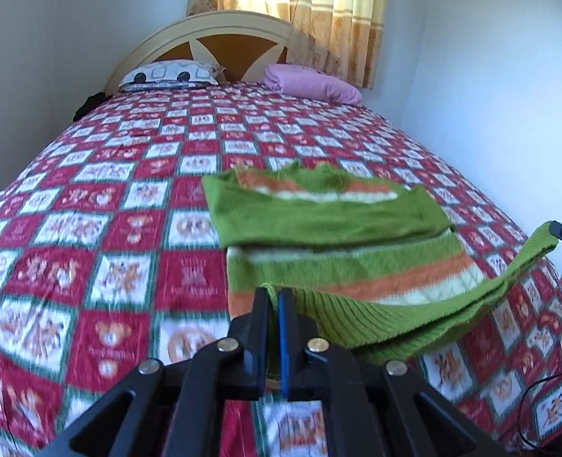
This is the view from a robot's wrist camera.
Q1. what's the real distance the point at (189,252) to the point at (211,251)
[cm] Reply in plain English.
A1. Close to 3.0 centimetres.

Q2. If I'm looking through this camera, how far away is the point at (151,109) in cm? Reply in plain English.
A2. I'd say 83.9 centimetres.

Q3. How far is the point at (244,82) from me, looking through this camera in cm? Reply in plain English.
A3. Around 151.1 centimetres.

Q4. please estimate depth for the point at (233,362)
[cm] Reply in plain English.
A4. Approximately 6.9 centimetres.

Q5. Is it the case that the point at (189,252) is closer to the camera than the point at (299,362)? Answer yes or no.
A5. No.

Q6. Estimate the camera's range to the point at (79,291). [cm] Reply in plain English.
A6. It's about 22.7 centimetres away.

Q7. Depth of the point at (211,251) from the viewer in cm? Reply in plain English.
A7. It's roughly 32.2 centimetres from the lens.

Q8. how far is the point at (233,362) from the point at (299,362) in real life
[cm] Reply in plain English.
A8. approx 2.0 centimetres

